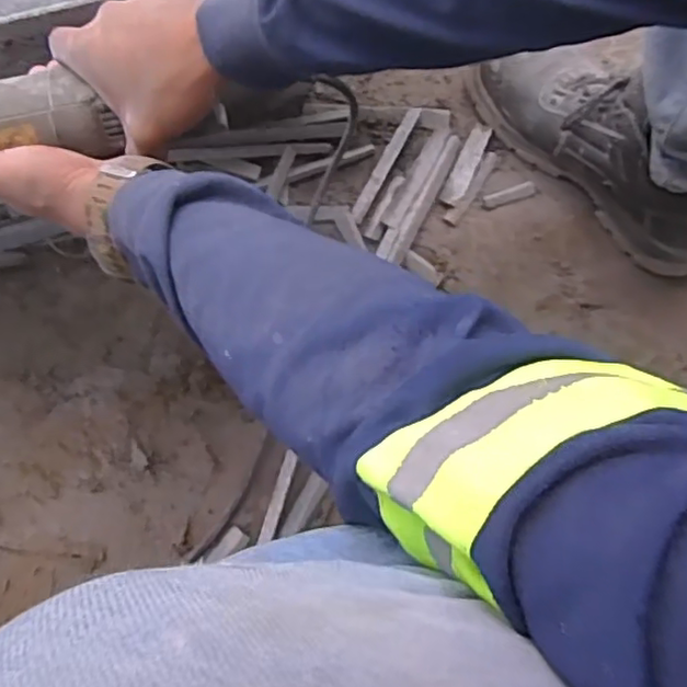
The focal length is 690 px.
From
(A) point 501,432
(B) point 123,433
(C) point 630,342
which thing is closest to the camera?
(A) point 501,432

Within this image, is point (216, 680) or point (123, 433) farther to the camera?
point (123, 433)

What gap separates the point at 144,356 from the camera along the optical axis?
0.609m

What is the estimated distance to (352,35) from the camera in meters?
0.324

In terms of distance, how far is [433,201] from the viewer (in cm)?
66.1

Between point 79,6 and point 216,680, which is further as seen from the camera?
point 79,6

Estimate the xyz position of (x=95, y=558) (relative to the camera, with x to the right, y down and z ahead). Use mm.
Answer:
(-198, 170, 559)

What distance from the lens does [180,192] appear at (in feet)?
1.076

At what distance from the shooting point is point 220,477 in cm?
59.1

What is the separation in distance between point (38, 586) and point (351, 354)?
0.414 meters

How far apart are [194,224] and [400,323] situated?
12.0cm

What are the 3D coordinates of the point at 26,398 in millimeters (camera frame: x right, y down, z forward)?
(-273, 47, 585)

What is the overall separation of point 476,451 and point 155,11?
30.9 centimetres

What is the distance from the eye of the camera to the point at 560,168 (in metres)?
0.663

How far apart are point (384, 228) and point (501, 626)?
0.500 metres

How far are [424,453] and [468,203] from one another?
0.510m

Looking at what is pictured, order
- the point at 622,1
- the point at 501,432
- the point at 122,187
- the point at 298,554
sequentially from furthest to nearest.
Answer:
1. the point at 122,187
2. the point at 622,1
3. the point at 298,554
4. the point at 501,432

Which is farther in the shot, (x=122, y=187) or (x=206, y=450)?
(x=206, y=450)

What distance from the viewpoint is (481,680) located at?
154 millimetres

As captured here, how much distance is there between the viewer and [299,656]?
0.446 feet

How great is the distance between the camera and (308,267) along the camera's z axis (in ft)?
0.954

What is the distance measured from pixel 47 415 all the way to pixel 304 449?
40.1cm

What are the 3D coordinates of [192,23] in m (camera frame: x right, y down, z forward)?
(-0.080, -0.169, 0.344)
